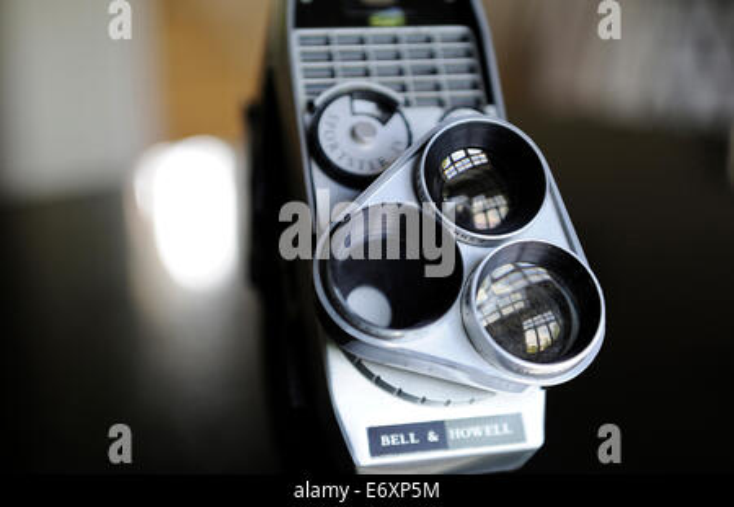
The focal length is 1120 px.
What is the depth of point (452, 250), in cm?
21.2
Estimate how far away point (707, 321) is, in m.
0.31
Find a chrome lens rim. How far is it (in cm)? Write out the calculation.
Pixel: (359, 321)
Opposite edges: (317, 292), (462, 286)
Size in the image = sqrt((462 - 317)**2 + (292 - 286)**2) = 145 px
Actual size ~ 2.8 cm
Depth = focal length * actual size / size in the image = 1120 * 2.8 / 145 = 21.6 cm
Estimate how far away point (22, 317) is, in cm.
33.3
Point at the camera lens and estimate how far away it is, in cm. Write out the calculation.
Pixel: (390, 269)
Opposite edges: (320, 273), (462, 266)
Size in the image = sqrt((462 - 320)**2 + (273 - 266)**2) = 142 px
Actual size ~ 2.8 cm
Depth = focal length * actual size / size in the image = 1120 * 2.8 / 142 = 22.1 cm
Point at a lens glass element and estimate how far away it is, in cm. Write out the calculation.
Pixel: (527, 312)
Opposite edges: (486, 276), (570, 349)
Size in the image = sqrt((570 - 486)**2 + (349 - 276)**2) = 111 px
Actual size ~ 2.1 cm
Depth = focal length * actual size / size in the image = 1120 * 2.1 / 111 = 21.2 cm
